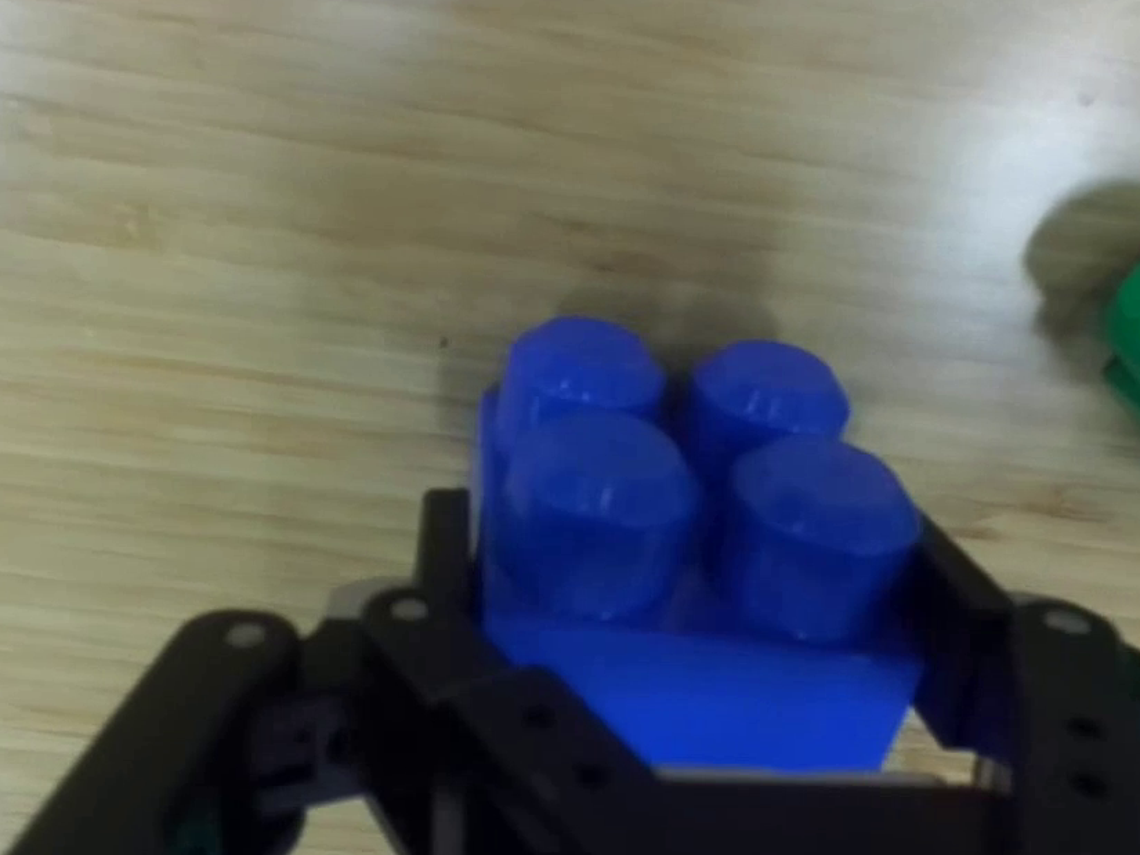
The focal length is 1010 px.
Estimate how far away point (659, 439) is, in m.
0.144
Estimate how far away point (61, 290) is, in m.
0.182
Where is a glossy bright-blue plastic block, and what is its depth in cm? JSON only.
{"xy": [774, 674], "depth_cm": 13.8}
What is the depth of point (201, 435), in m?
0.198
